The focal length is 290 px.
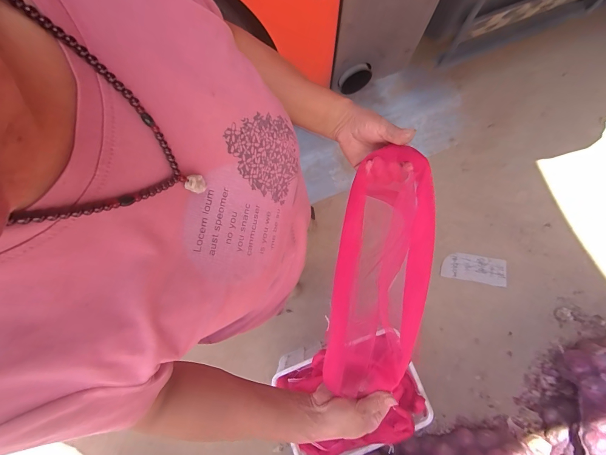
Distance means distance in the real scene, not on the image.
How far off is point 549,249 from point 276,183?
1.621 meters

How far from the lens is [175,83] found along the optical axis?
0.674 feet

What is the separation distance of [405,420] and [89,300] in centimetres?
111.9

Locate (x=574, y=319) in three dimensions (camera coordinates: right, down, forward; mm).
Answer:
(1239, 422, 1311)

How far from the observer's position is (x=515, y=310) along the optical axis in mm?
1357

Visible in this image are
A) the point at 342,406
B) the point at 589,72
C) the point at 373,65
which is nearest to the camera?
the point at 342,406

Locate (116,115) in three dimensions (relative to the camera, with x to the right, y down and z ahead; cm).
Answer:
(-11.1, -6.6, 17.1)

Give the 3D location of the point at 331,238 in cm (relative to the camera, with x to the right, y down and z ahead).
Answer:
(14.2, 5.5, 140.6)

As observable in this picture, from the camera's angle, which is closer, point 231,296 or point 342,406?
point 231,296

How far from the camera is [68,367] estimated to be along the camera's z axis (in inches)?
7.17

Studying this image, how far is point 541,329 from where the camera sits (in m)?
1.321

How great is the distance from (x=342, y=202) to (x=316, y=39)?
0.768 metres

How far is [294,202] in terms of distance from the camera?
35.4 cm

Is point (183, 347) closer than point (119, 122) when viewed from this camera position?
No

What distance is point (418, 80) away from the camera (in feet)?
5.423

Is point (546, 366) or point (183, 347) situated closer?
point (183, 347)

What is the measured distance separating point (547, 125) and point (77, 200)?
6.497ft

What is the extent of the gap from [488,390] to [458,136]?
1.262 m

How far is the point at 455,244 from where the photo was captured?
146.0 centimetres

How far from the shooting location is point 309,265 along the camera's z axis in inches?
53.49

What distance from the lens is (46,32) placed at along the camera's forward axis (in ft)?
0.469

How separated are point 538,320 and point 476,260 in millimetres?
369

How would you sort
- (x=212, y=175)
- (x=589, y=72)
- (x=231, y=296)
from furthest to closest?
(x=589, y=72) > (x=231, y=296) > (x=212, y=175)
